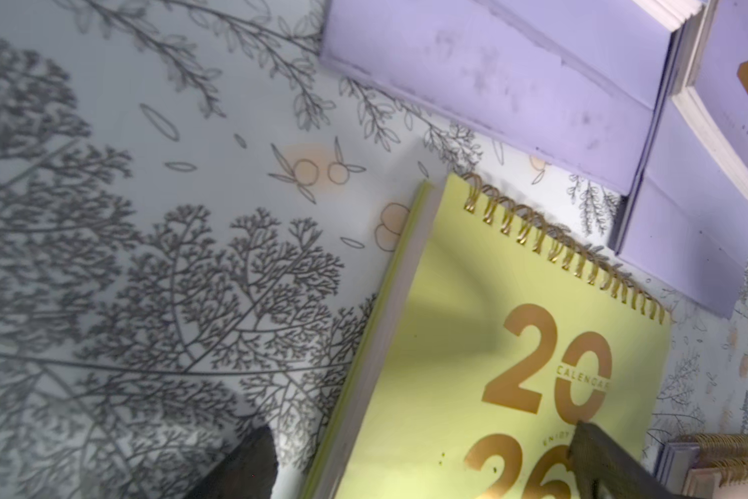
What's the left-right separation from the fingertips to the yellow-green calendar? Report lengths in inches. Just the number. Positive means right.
1.6
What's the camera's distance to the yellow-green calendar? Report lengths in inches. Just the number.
5.0
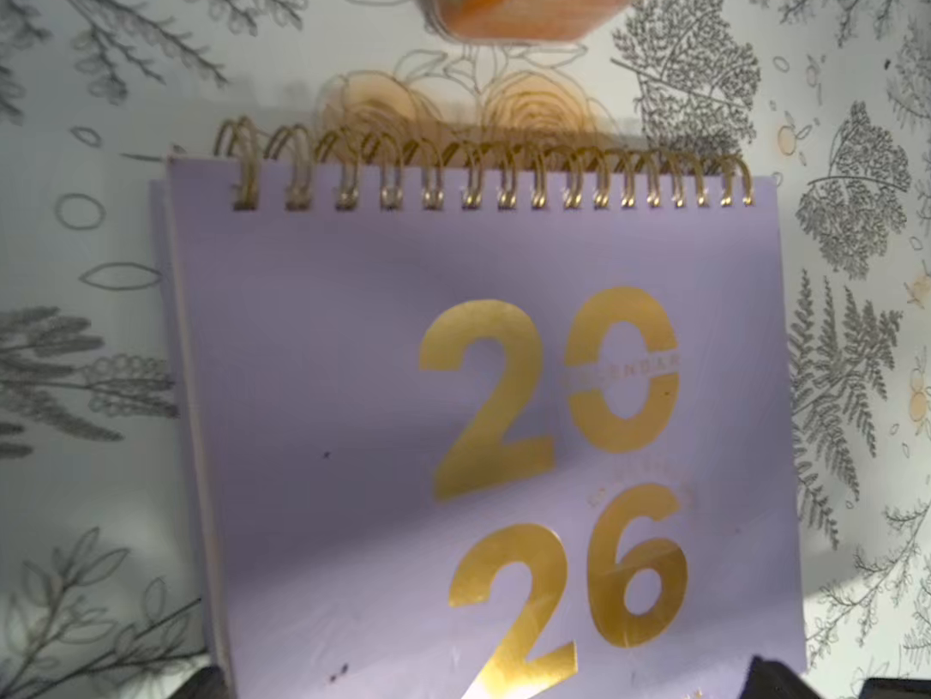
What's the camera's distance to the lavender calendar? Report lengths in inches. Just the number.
4.9
